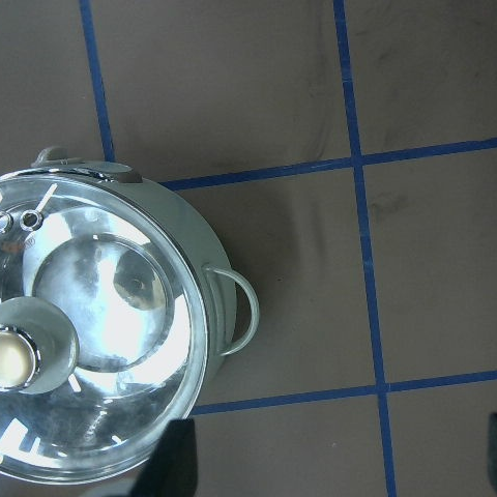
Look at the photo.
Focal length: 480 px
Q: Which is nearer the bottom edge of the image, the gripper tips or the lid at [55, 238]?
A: The gripper tips.
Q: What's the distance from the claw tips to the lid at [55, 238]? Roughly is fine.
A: 0.35 meters.
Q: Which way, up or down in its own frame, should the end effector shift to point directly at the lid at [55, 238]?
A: Up.
